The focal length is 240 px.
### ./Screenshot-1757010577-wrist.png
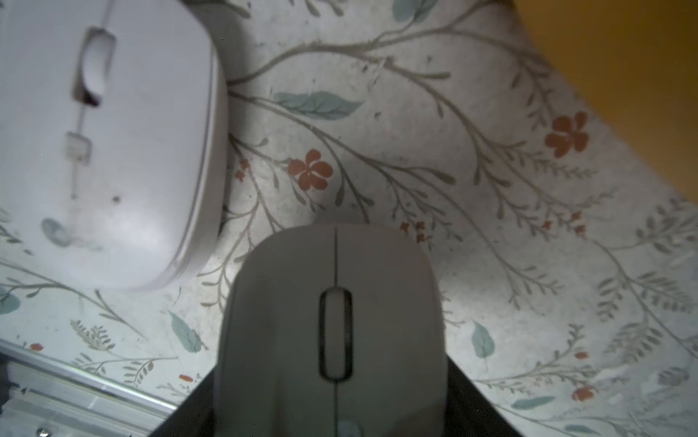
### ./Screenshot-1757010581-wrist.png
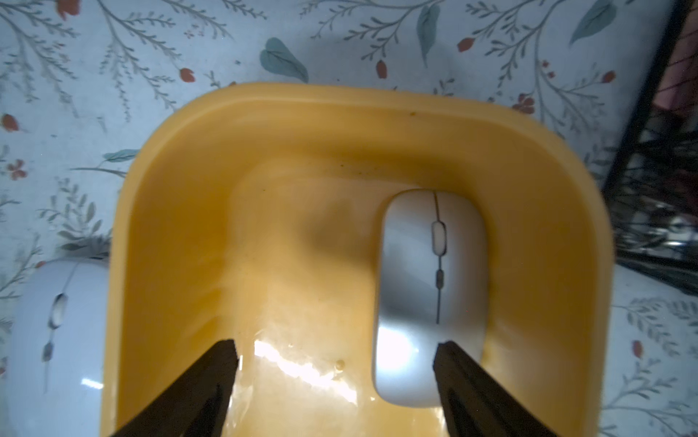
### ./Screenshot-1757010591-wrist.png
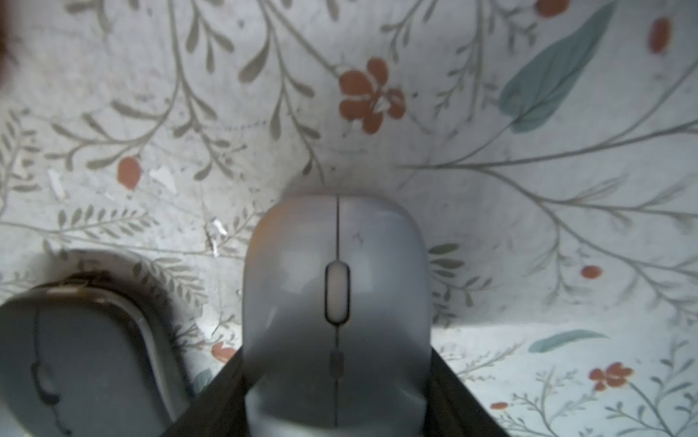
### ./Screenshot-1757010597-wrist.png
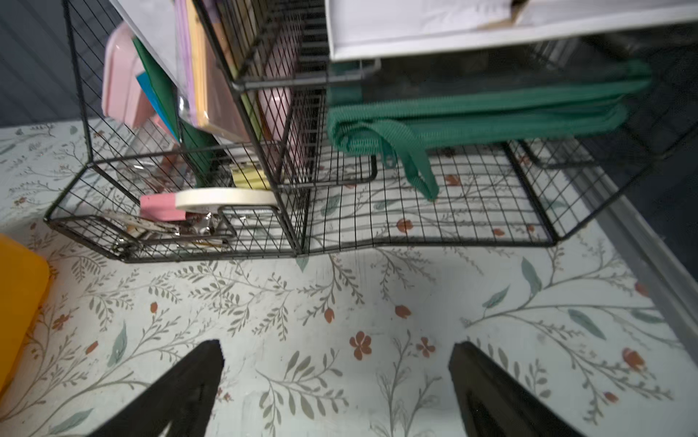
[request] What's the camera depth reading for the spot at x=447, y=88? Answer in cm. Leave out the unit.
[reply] 13.7
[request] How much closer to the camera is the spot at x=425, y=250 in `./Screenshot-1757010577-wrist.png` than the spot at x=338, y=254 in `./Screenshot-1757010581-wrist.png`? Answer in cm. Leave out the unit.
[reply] 3.5
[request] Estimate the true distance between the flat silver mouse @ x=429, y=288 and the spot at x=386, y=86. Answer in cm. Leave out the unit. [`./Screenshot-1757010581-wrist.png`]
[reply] 11.1
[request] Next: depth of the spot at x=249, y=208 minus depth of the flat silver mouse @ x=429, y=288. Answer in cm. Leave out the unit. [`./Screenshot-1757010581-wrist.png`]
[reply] 2.3
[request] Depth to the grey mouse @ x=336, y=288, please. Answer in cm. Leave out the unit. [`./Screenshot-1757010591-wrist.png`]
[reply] 6.2
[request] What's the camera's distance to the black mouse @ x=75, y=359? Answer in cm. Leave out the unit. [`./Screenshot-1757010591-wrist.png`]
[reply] 8.5
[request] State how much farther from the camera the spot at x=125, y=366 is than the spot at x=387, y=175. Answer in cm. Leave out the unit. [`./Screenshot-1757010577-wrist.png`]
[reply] 5.7
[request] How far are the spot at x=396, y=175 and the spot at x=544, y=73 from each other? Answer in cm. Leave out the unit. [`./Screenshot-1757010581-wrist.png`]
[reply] 11.1
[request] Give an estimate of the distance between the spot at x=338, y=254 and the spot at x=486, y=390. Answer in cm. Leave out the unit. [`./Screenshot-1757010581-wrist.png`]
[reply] 8.6
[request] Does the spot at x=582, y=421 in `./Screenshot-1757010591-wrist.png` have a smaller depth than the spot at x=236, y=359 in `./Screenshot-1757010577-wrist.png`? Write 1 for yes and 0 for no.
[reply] 0
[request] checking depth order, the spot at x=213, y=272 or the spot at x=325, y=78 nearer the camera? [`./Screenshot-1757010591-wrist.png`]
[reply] spot at x=325, y=78
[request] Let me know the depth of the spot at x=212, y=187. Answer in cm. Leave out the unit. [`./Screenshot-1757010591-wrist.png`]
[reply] 8.0
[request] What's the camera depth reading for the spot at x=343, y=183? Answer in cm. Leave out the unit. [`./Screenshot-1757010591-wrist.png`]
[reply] 8.0
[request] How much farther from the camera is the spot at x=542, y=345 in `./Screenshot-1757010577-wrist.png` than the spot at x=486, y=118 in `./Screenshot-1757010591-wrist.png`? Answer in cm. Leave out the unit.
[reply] 5.1
